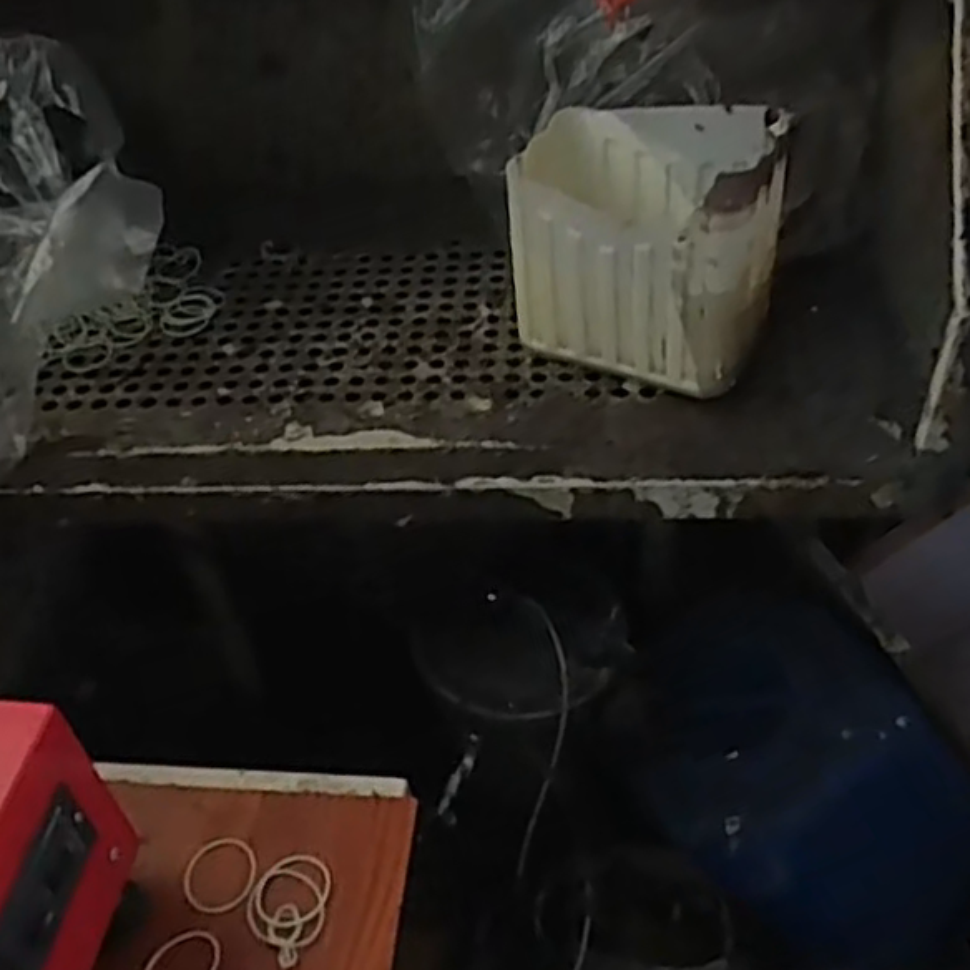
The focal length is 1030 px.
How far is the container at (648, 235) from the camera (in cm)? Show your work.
Opposite edges: (685, 106), (685, 395)
True span: about 23.3 cm
Span in the image = 395 - 106 = 289 px
Distance = focal length * true span / span in the image = 1030 * 23.3 / 289 = 83.0 cm
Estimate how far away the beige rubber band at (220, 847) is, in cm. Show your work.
Opposite edges: (221, 837), (221, 915)
True span: about 5.1 cm
Span in the image = 915 - 837 = 78 px
Distance = focal length * true span / span in the image = 1030 * 5.1 / 78 = 67.3 cm
